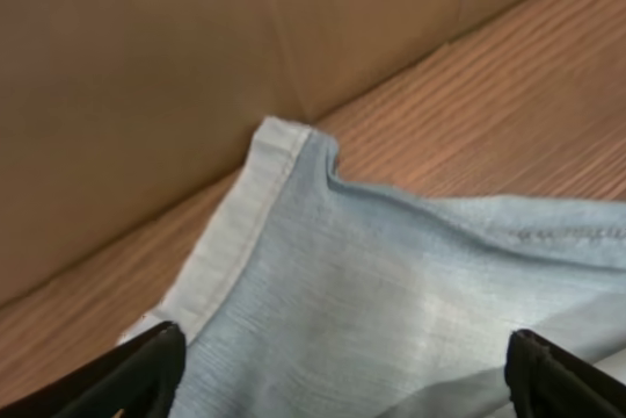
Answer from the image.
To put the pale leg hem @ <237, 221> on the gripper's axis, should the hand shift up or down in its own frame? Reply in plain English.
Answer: In gripper coordinates, the vertical direction toward the pale leg hem @ <237, 221> is down.
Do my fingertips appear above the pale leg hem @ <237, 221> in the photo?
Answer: No.
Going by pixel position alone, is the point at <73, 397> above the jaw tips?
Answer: No.
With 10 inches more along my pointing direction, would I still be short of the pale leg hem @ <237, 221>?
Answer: no
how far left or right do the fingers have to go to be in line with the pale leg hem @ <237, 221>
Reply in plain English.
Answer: For the fingers to line up with the pale leg hem @ <237, 221>, the hand should shift 3.0 inches left.
